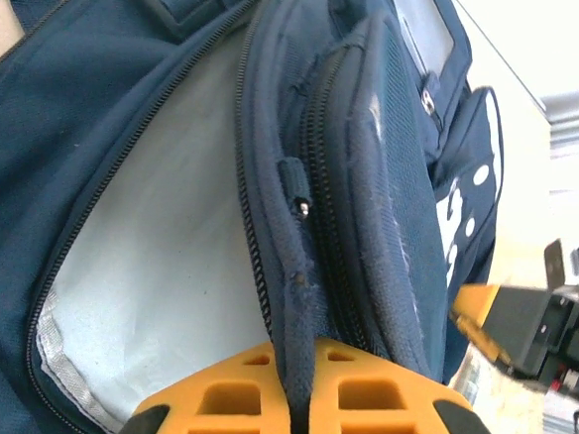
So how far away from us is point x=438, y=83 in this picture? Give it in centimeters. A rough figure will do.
25 cm
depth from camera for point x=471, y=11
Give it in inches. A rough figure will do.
20 in
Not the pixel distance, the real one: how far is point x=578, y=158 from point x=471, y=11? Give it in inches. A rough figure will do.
16 in
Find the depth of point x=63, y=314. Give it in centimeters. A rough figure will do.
17 cm
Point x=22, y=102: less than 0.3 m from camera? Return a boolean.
true
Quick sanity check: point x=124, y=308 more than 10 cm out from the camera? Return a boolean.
true
